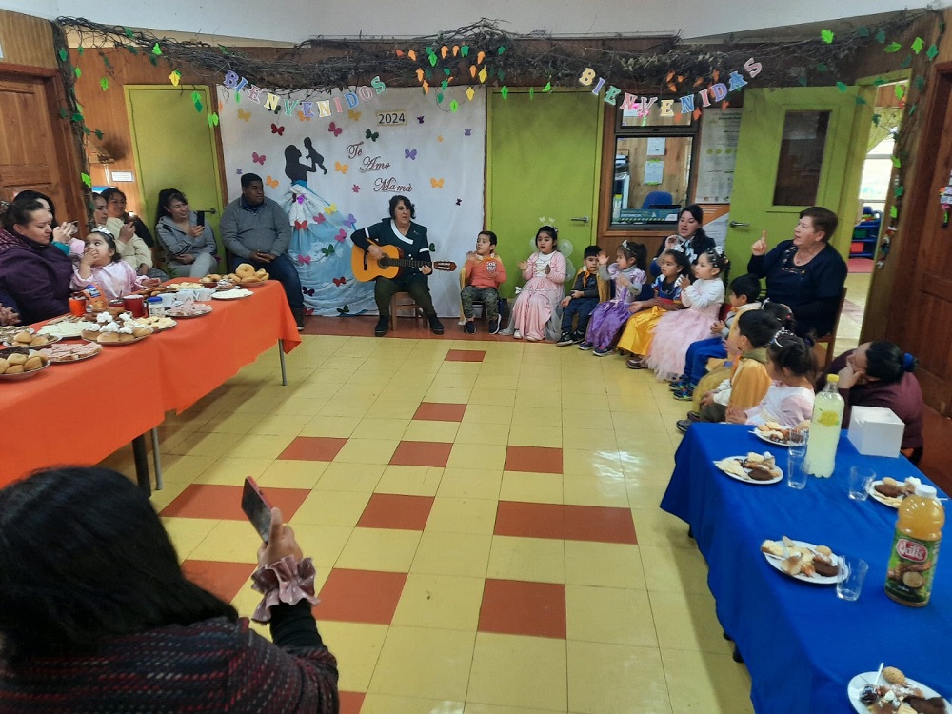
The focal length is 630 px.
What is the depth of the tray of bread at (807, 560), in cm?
161.9
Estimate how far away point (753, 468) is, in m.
2.115
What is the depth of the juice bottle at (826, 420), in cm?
205.3
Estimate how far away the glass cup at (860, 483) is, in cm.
195.8
